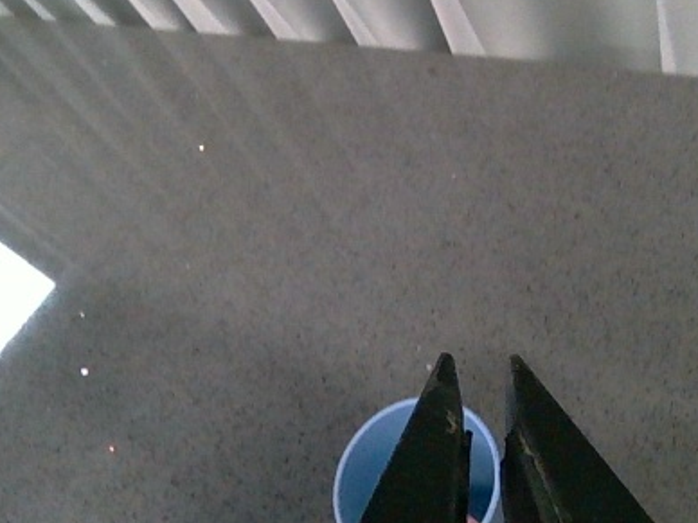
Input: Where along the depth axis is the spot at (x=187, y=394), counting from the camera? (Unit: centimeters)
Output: Roughly 56.3 centimeters.
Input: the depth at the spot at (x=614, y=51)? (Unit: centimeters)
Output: Roughly 57.7 centimeters.
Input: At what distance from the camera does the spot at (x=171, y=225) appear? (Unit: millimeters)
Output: Roughly 708 millimeters.
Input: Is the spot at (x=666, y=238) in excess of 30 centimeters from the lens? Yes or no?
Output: Yes.
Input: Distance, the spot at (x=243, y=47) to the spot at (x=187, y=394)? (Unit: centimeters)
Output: Roughly 46.7 centimeters.
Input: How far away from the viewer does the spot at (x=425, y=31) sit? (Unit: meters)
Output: Roughly 0.679 meters.
